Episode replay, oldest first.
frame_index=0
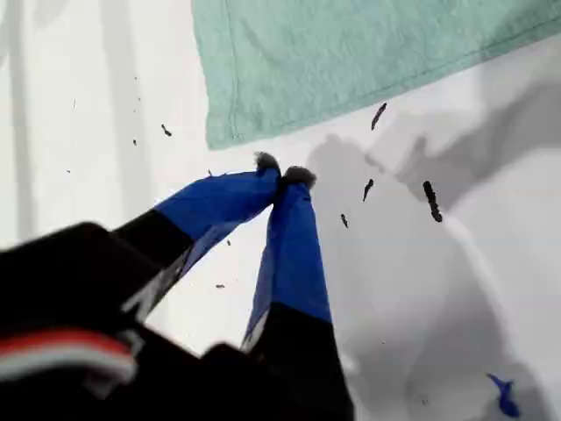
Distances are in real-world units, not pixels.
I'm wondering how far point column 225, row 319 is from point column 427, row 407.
10.4 centimetres
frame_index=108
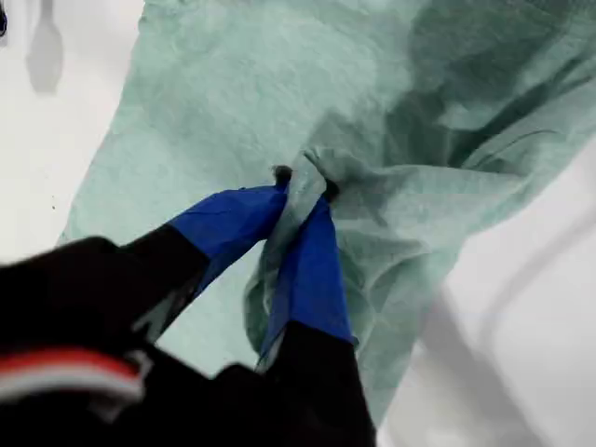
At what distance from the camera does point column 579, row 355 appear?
16.3 centimetres
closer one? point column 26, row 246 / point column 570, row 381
point column 570, row 381
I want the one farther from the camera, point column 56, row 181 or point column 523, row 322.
point column 56, row 181
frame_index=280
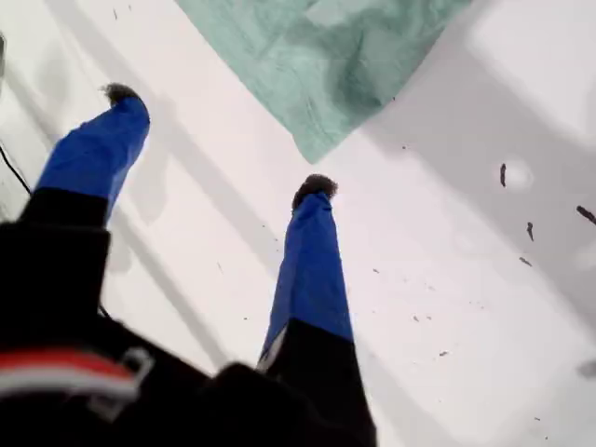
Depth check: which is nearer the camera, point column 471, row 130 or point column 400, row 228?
point column 471, row 130
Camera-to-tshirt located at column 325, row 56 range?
23.3 centimetres
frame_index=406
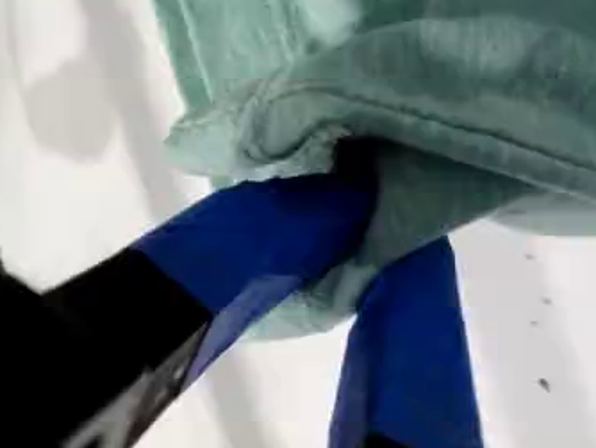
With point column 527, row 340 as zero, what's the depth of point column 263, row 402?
11.6 centimetres
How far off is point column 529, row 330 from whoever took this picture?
25.8 centimetres
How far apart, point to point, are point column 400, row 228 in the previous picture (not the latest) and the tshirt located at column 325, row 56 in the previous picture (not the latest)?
9.9 centimetres
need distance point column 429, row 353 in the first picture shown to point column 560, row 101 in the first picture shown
9.2 centimetres
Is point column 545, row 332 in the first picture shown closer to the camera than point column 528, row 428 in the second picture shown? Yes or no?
yes
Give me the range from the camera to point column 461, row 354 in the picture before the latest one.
25.8 centimetres
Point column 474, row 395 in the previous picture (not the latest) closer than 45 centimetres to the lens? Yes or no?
yes
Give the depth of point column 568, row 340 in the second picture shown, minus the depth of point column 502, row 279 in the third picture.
-6.1 centimetres
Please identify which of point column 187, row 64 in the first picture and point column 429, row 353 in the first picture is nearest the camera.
point column 429, row 353 in the first picture
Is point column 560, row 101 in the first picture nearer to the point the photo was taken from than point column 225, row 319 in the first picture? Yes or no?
yes
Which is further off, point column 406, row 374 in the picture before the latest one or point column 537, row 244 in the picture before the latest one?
point column 406, row 374 in the picture before the latest one
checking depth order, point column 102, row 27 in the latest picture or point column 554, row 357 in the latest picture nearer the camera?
point column 554, row 357 in the latest picture
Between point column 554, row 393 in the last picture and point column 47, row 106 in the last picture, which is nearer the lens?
point column 554, row 393 in the last picture
